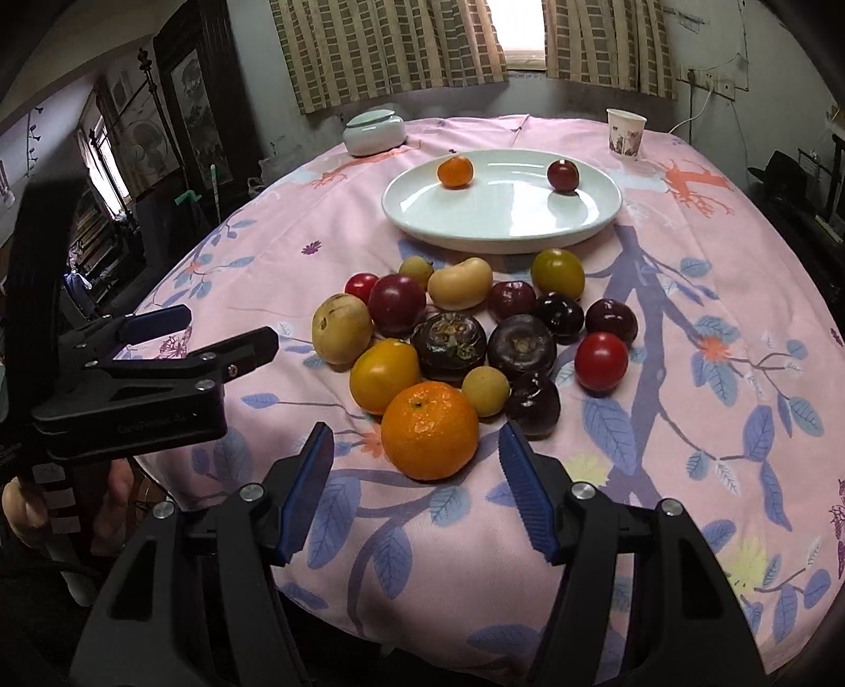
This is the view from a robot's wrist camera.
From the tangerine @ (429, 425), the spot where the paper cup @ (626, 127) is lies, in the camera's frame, 0.331m right, 0.385m up and 0.221m forward.
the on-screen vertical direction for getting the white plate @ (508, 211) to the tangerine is down
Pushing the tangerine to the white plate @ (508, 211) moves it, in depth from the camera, farther
